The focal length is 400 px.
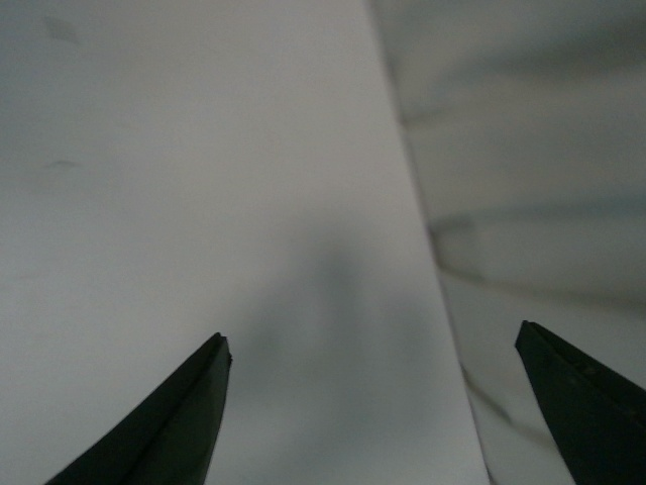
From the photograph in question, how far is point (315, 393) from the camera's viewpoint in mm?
301

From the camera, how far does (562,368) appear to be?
0.085 m

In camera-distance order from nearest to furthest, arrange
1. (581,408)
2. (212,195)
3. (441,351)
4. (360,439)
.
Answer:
(581,408)
(212,195)
(360,439)
(441,351)

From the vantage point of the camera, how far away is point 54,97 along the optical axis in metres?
0.217

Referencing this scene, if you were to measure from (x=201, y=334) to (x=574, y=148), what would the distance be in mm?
245

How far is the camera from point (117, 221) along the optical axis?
0.232 metres

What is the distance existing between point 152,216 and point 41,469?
0.147 m

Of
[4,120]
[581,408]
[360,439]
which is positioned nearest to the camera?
[581,408]

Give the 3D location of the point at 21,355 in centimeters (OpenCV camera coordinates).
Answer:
(-15.6, 5.6, 20.6)

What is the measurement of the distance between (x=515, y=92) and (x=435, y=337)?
0.730 feet

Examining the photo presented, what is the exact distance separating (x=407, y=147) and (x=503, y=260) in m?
0.123

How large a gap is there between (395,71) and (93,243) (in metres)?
0.255

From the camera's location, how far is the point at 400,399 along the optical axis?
347mm

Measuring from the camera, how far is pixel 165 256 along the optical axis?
0.245 meters

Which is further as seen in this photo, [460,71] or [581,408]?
[460,71]

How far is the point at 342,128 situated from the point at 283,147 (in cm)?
5.7

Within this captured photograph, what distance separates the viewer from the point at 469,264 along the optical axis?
340mm

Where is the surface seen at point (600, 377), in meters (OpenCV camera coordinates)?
(0.055, 0.026, 0.079)

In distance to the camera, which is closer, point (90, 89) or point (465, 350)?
point (90, 89)

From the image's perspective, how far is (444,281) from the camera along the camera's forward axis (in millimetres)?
380

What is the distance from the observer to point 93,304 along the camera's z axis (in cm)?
22.4

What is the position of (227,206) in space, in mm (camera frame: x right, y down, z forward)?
(-64, -27, 268)
